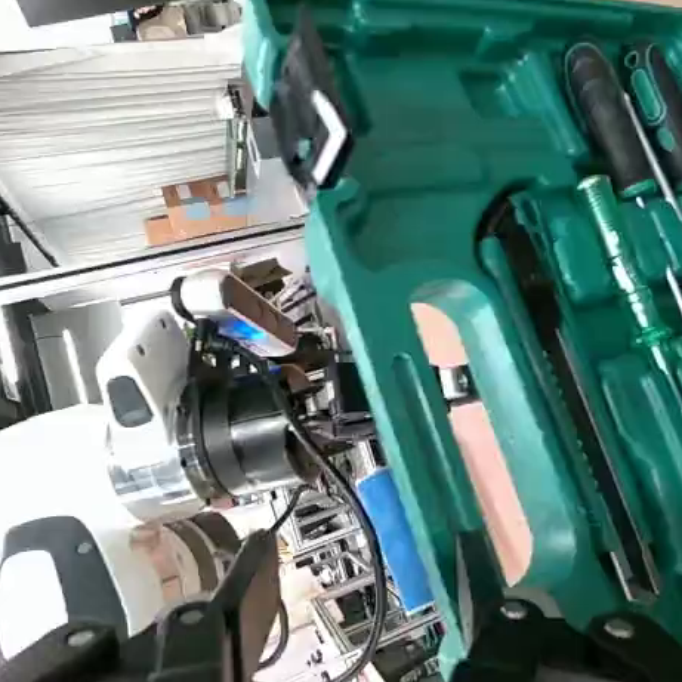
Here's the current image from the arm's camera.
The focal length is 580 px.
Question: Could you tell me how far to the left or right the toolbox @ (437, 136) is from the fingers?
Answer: right by 2.1 cm

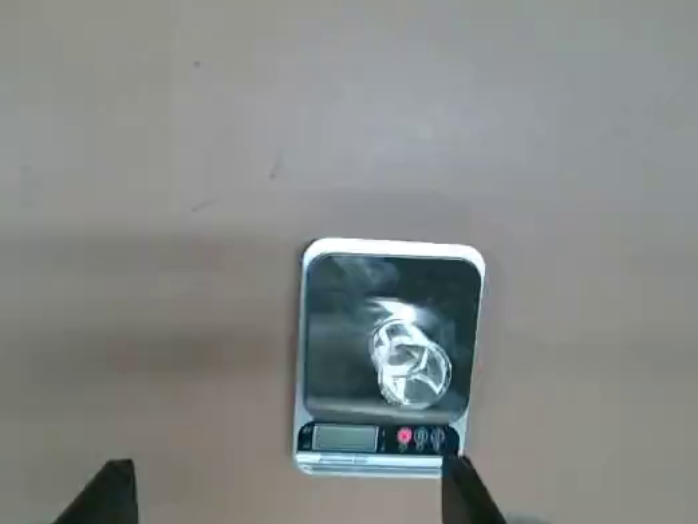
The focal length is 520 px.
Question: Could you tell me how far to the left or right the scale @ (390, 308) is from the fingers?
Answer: right by 6.1 cm

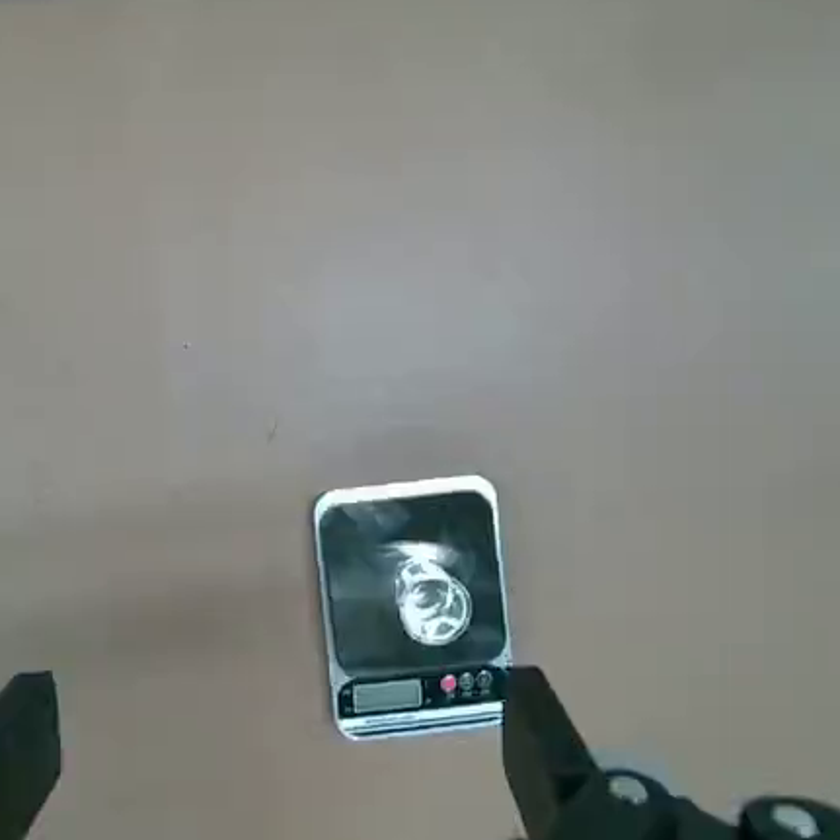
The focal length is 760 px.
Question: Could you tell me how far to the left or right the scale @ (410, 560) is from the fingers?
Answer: right by 7.1 cm

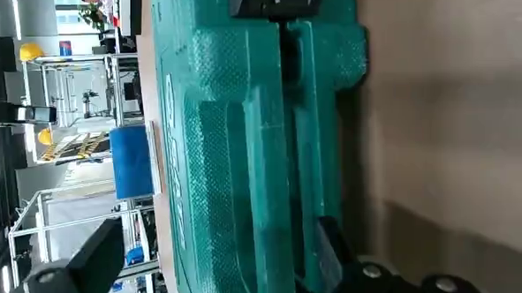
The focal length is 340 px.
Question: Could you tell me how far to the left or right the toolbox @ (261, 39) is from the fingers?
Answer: right by 1.7 cm

